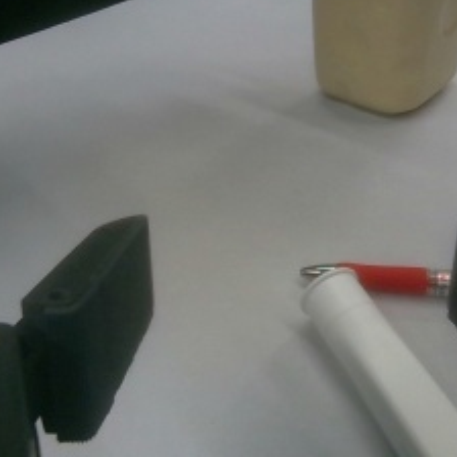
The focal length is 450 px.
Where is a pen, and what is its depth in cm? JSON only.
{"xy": [413, 280], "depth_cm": 19.0}
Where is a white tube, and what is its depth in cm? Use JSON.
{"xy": [427, 431], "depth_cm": 13.7}
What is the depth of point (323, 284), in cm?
17.3
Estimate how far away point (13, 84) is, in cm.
40.1
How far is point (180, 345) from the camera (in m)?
0.187
